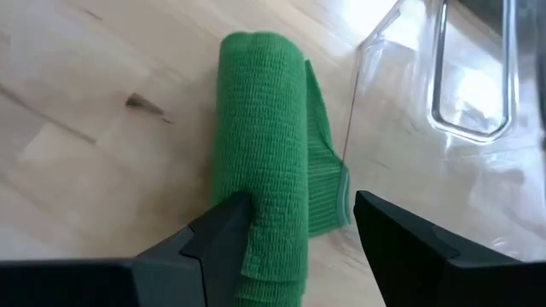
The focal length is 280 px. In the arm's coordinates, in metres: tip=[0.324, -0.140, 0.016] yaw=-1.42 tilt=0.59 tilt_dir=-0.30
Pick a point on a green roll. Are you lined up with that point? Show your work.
Green roll: at (275, 161)
Spot straight below the gripper: (303, 201)
Error right in the image ≈ -0.012 m
Error up in the image ≈ 0.015 m
Image right, in the arm's axes = (cos(yaw), sin(yaw)) = (cos(-1.42), sin(-1.42)) = (0.150, -0.989)
Image up, in the arm's axes = (-sin(yaw), cos(yaw)) = (0.989, 0.150)
Move = error right × image right + error up × image up = -0.012 × (0.150, -0.989) + 0.015 × (0.989, 0.150) = (0.013, 0.014) m
New position = tip + move = (0.324, -0.140) + (0.013, 0.014) = (0.337, -0.126) m
Distance to move = √(0.013² + 0.014²) = 0.019 m
Lined up (within 0.02 m)? 0.019 < 0.02, so yes
